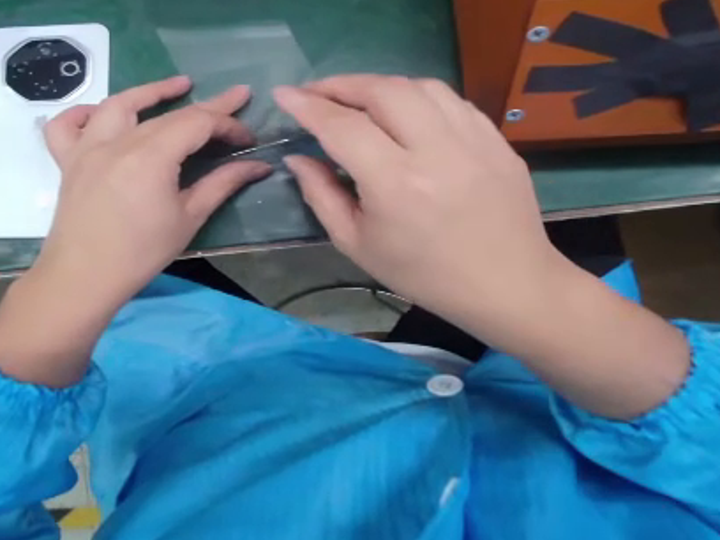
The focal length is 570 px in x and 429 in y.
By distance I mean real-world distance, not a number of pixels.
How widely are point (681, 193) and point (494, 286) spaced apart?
16.1 centimetres

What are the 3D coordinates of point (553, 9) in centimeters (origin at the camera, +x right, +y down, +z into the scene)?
(7.0, -12.7, 21.3)

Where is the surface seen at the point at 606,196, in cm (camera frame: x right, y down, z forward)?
(12.5, -5.3, 32.9)

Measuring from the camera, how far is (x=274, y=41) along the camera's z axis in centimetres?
29.6

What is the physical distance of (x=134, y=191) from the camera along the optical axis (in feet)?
0.752

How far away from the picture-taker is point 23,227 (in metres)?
0.289

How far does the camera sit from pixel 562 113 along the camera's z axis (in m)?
0.256

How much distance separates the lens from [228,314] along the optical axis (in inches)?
18.02

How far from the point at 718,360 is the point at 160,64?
0.319 metres

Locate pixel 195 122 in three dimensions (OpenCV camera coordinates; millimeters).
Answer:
(-74, -89, 242)

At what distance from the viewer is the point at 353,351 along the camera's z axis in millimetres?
416

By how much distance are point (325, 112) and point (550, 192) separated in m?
0.155

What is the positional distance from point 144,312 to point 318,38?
0.317 metres

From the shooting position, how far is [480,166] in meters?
0.220

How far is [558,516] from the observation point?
0.264 meters

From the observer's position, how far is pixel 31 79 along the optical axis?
28.0 centimetres
